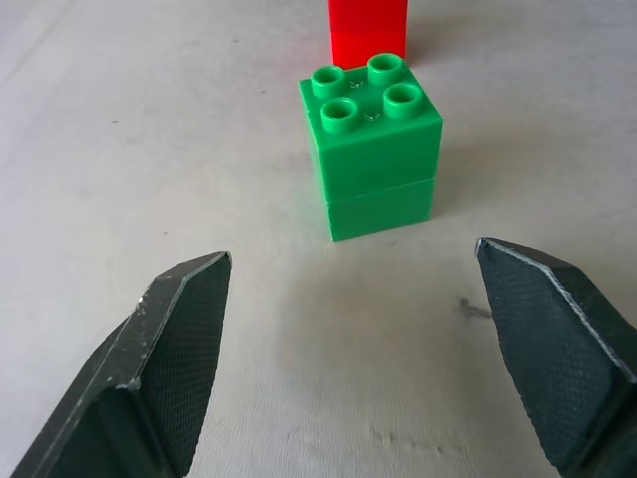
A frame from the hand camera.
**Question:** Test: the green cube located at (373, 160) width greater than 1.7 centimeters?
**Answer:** yes

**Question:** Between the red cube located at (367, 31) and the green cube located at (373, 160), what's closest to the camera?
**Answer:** the green cube

